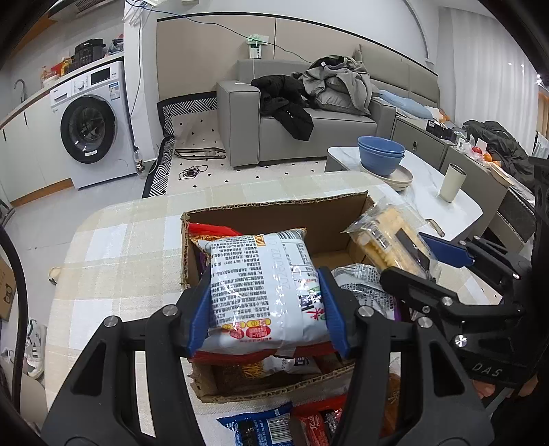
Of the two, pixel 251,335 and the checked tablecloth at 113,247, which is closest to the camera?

Pixel 251,335.

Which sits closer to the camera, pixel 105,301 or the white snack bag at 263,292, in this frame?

The white snack bag at 263,292.

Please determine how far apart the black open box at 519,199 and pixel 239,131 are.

Not visible.

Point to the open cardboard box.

275,213

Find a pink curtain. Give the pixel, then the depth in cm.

Pink curtain not visible.

